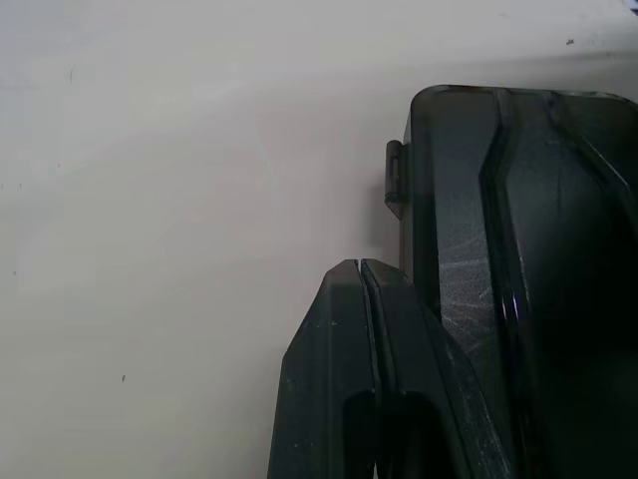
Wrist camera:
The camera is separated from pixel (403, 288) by 2.9 inches.
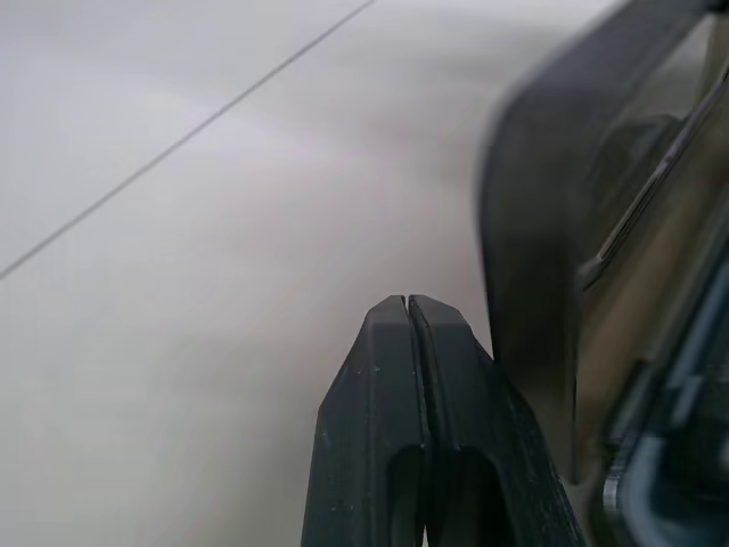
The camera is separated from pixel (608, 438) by 3.9 inches.
